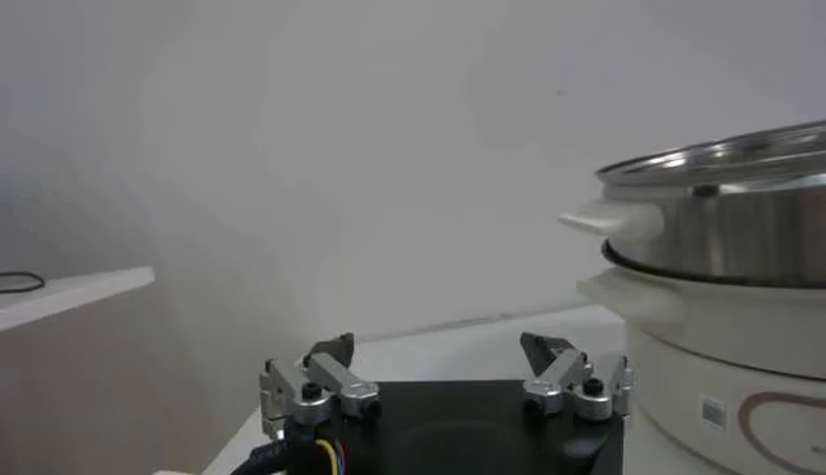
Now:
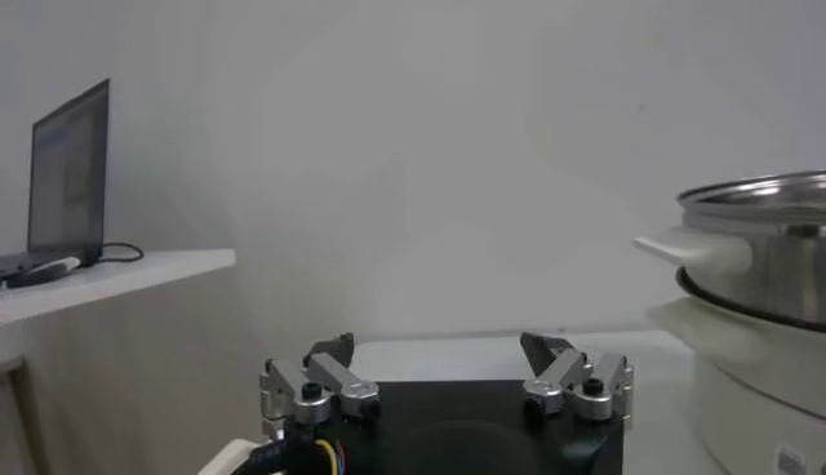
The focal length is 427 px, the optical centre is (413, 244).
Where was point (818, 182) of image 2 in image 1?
[716, 152]
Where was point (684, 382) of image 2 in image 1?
[620, 352]
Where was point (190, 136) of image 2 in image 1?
[96, 149]
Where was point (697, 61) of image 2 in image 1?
[605, 47]
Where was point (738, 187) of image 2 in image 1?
[650, 161]
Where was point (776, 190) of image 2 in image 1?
[682, 161]
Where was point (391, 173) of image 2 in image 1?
[321, 174]
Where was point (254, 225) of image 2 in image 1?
[179, 240]
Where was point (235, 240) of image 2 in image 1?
[155, 255]
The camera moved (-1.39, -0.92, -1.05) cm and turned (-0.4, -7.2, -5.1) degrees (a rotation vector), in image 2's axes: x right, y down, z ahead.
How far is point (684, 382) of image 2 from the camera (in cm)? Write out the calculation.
Match in image 1: (620, 352)
Lens distortion: small
Without the rotation = (620, 352) rotated by (0.4, 7.2, 5.1) degrees = (679, 378)
Shift in x = 679 − 684 = -5 px, too small to triangulate
Estimated depth ≈ 48.0 cm
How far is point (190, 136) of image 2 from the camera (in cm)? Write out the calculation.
Match in image 1: (96, 149)
Lens distortion: small
Without the rotation = (96, 149) rotated by (0.4, 7.2, 5.1) degrees = (181, 130)
Shift in x = 181 − 190 = -9 px, too small to triangulate
Estimated depth ≈ 80.0 cm
